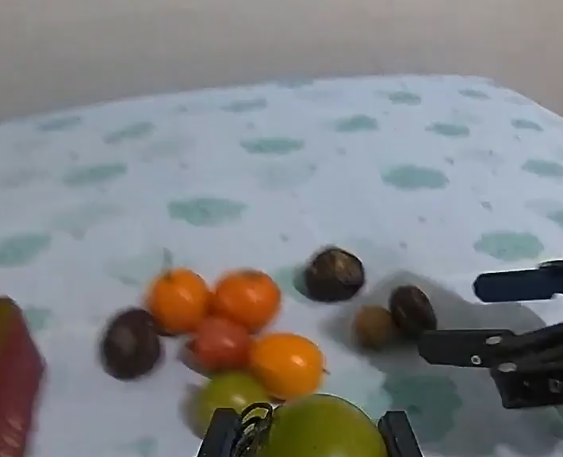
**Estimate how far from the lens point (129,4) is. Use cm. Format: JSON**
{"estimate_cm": 75.7}

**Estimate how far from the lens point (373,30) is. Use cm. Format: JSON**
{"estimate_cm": 90.5}

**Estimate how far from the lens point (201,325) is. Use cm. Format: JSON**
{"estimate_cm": 25.9}

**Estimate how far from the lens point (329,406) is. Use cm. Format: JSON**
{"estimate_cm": 10.2}

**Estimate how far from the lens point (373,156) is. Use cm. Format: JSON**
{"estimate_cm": 50.4}

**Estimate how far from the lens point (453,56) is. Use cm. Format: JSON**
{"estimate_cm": 97.6}

